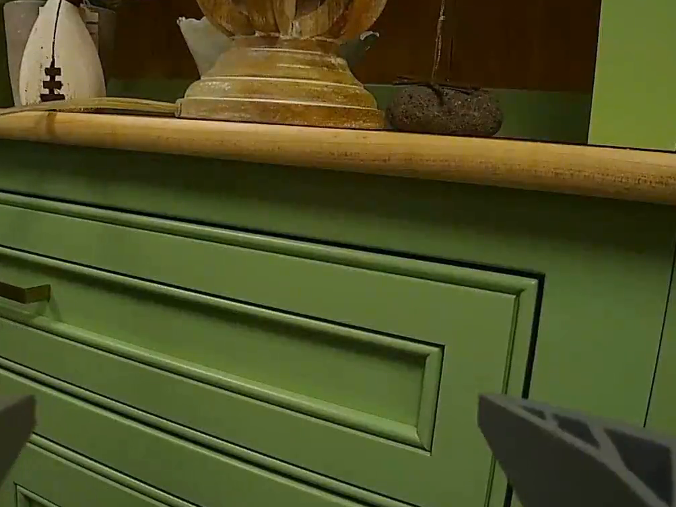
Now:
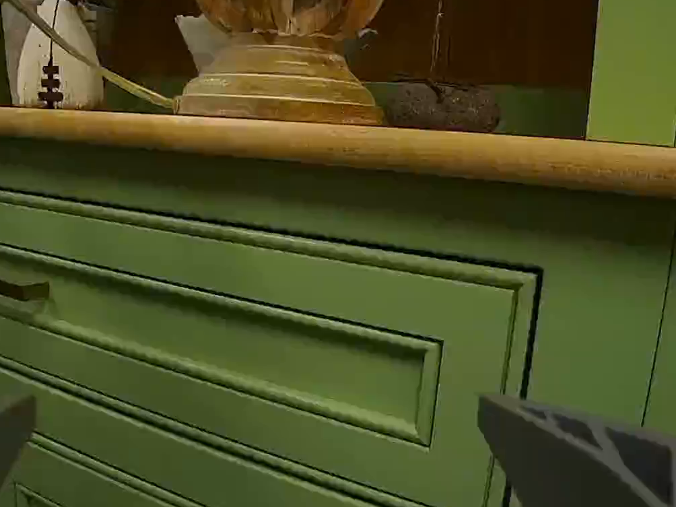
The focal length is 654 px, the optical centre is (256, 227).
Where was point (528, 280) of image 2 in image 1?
[530, 285]
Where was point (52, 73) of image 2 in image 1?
[54, 74]
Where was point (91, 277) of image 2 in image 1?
[92, 279]
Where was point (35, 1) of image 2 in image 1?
[37, 2]
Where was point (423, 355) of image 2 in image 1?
[425, 360]
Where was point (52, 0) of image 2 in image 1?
[54, 2]
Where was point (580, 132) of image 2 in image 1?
[582, 136]
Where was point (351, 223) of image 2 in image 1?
[353, 228]
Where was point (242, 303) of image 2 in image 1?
[244, 307]
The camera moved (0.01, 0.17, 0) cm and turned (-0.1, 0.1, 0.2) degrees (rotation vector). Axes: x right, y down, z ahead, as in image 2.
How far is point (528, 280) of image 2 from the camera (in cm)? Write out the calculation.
Same point in image 1: (530, 285)
Lens distortion: small
With the camera's turn undone = (530, 285) rotated by (0.1, -0.1, -0.2) degrees = (529, 283)
Disparity in y = 283 − 280 = 3 px, too small to triangulate
Depth ≈ 28.6 cm
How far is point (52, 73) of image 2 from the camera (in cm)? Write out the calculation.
Same point in image 1: (54, 74)
Lens distortion: small
With the camera's turn undone = (54, 74) rotated by (0.1, -0.1, -0.2) degrees = (52, 73)
Disparity in x = 52 − 52 = 0 px, too small to triangulate
Depth ≈ 66.1 cm
